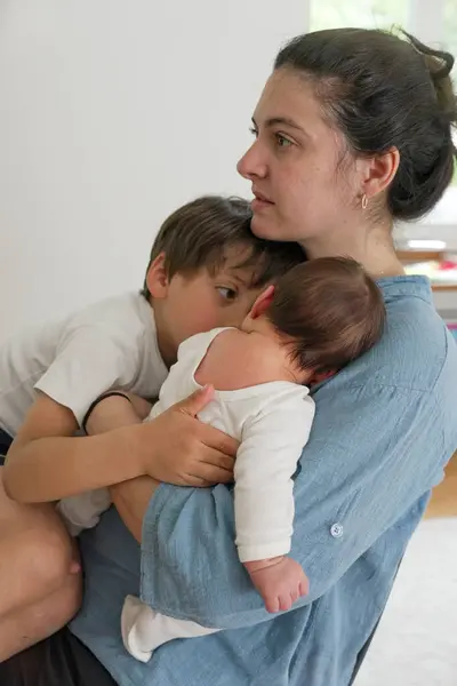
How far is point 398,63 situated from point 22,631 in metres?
0.95

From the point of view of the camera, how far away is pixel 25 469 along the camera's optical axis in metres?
1.04

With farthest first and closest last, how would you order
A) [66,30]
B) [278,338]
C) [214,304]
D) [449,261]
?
1. [449,261]
2. [66,30]
3. [214,304]
4. [278,338]

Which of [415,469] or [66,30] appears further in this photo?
[66,30]

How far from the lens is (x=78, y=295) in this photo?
231 centimetres

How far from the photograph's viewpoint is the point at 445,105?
119cm

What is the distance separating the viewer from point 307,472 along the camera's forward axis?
92 cm

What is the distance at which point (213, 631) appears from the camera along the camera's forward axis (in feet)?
3.33

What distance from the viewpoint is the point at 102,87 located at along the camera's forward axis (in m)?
2.17

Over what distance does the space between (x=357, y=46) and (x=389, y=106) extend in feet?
0.32

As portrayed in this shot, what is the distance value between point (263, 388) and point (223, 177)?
4.98 feet

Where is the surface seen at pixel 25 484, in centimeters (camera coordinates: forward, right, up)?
(105, -27, -19)

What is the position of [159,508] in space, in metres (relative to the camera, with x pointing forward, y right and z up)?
(0.94, -0.08, -0.20)

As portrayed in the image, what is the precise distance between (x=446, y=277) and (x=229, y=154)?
107 cm

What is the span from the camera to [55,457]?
1007mm

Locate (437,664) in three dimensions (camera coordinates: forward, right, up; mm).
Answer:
(2027, 533, -821)

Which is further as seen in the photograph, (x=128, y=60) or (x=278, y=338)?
(x=128, y=60)

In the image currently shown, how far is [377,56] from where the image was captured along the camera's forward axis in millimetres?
1117

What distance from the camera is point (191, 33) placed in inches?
87.2

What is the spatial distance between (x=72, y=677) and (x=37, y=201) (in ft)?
4.72

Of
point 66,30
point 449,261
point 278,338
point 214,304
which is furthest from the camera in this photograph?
point 449,261

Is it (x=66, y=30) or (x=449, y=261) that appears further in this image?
(x=449, y=261)

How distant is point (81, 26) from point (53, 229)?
1.79ft
